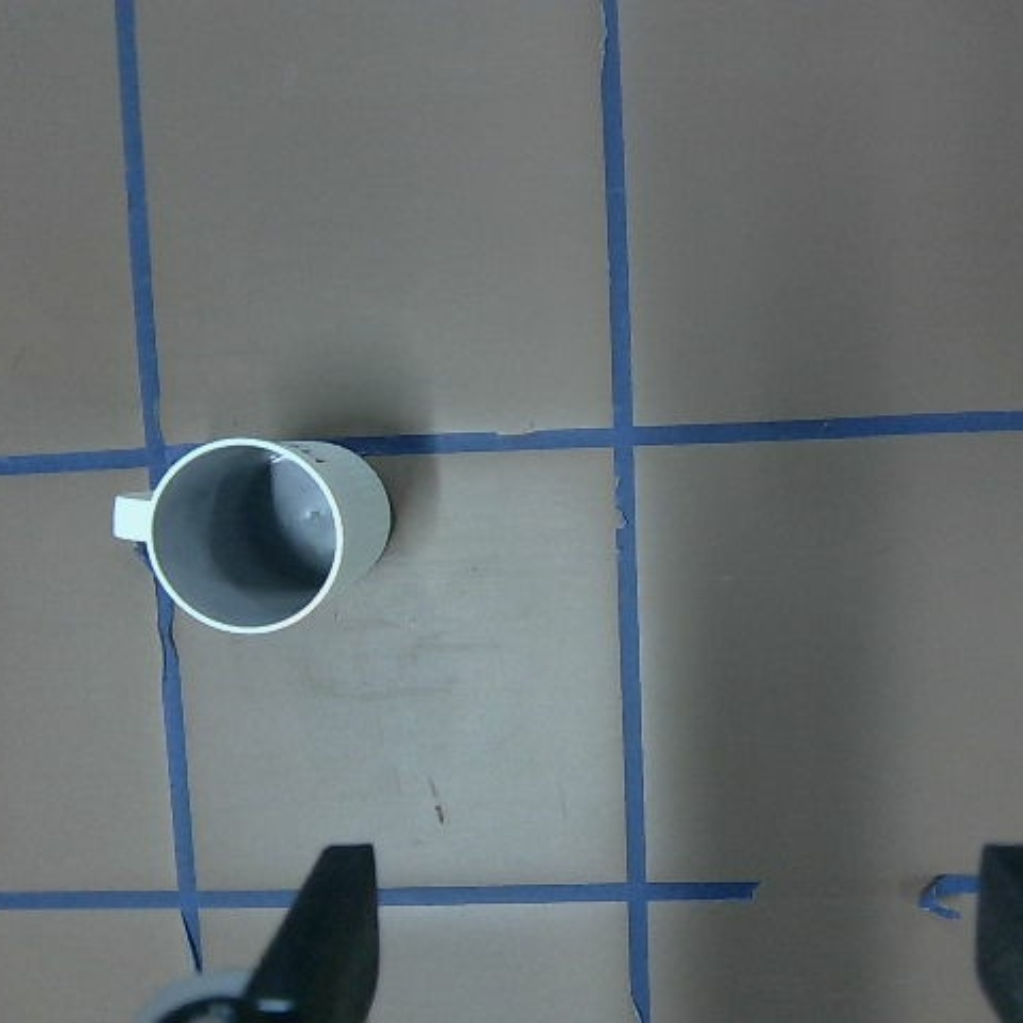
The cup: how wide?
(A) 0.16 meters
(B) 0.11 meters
B
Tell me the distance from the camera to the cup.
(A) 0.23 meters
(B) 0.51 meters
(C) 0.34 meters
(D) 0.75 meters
B
